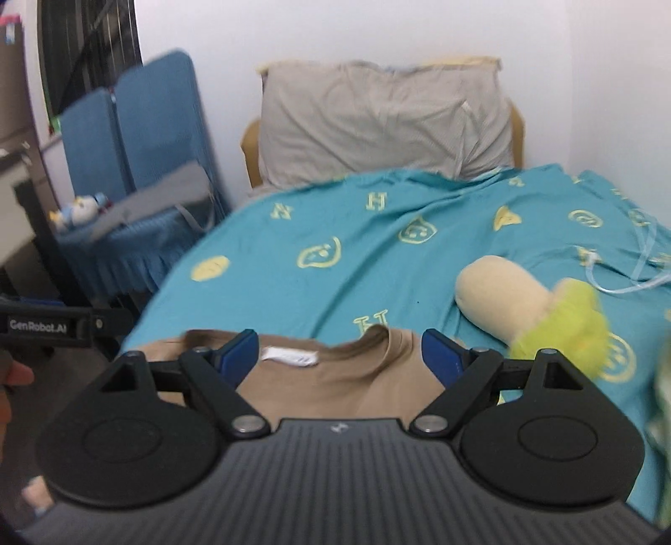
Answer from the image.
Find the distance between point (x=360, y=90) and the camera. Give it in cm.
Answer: 69.0 cm.
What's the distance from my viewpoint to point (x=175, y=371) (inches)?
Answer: I'd say 3.2 in.
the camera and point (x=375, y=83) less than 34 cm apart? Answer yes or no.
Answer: no
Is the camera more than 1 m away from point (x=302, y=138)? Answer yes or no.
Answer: no
